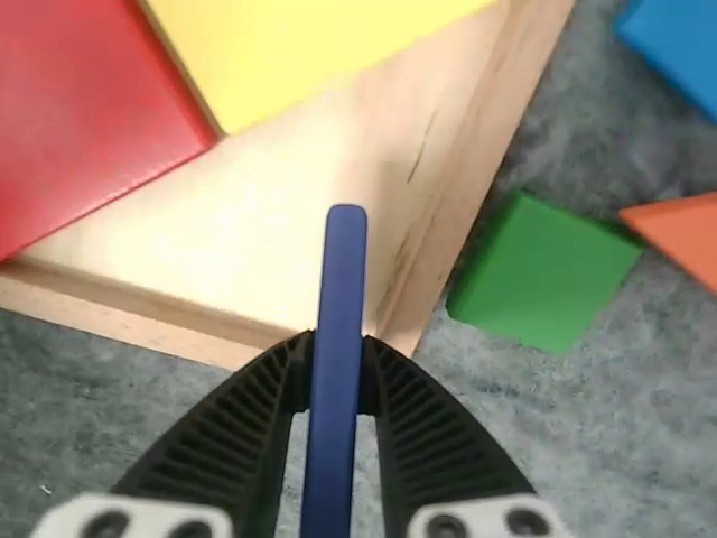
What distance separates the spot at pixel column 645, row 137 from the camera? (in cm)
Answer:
12
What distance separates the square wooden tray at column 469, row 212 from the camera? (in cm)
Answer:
12
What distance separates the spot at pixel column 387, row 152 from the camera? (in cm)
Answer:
12
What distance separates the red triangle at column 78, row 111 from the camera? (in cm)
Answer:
11
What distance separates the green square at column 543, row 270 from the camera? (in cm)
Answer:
13
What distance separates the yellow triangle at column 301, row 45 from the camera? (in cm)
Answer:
11
